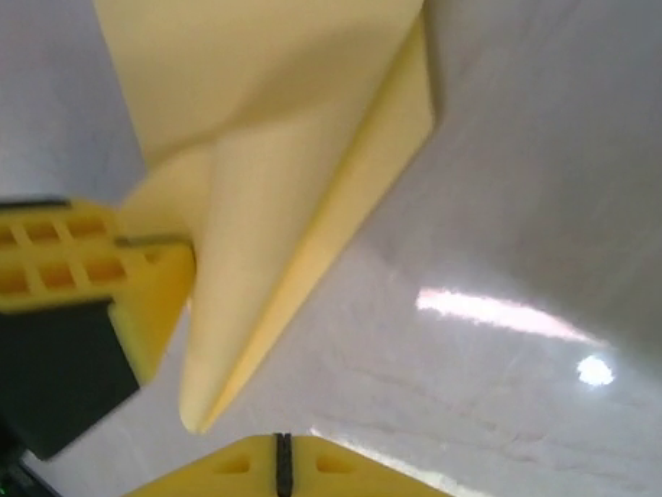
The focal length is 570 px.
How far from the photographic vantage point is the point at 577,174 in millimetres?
96

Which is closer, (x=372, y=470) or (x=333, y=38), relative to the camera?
(x=372, y=470)

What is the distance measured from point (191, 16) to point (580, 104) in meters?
0.094

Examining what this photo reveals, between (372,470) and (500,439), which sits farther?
(500,439)

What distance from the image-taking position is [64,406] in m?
0.141

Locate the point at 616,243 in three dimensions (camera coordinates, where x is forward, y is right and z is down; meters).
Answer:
(0.096, 0.046, -0.001)

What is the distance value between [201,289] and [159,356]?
24 millimetres

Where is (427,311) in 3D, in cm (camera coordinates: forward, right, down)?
(12.4, 2.0, 1.3)

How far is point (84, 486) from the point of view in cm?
32.1

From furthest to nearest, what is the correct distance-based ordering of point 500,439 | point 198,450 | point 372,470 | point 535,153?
point 198,450 → point 500,439 → point 535,153 → point 372,470

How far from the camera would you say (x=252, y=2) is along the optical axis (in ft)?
0.412

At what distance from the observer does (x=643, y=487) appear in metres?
0.107

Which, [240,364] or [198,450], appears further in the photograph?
[198,450]

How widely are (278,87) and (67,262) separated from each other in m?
0.070

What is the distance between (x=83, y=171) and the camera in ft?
0.653

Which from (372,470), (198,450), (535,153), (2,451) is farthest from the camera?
(198,450)

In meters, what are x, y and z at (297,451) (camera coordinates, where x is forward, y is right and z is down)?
(0.082, -0.005, 0.030)

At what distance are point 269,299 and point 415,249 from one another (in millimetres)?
41

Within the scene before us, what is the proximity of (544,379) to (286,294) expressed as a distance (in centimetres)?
6.2

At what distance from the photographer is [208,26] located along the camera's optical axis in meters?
0.136

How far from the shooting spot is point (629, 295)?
0.098 metres

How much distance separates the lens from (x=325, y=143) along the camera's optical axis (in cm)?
11.5

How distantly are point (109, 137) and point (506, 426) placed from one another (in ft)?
0.475
